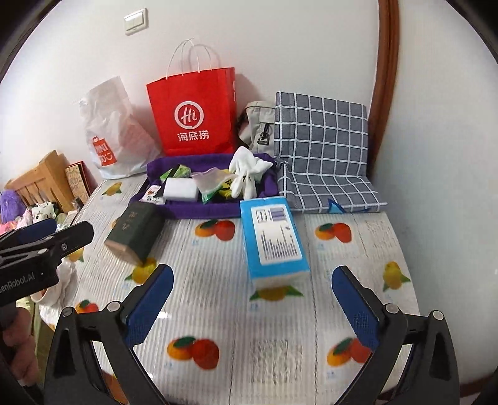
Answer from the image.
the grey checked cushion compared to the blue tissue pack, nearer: blue tissue pack
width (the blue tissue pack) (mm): 87
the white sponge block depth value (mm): 416
